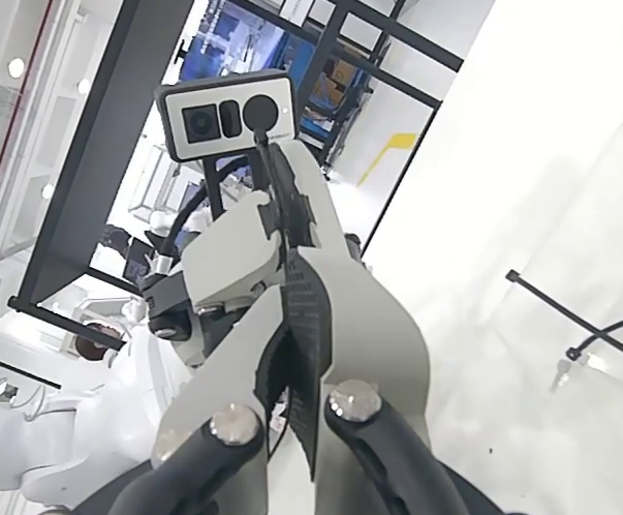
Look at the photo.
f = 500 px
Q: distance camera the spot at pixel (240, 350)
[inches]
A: 3.9 inches.
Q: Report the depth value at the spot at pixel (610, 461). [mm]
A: 192 millimetres.
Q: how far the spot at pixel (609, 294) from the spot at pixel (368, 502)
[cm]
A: 19.4 centimetres.
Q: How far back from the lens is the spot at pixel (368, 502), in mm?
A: 78 millimetres.
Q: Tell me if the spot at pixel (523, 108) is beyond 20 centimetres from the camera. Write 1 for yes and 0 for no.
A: 1
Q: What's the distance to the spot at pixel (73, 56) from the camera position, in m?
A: 3.774 metres.
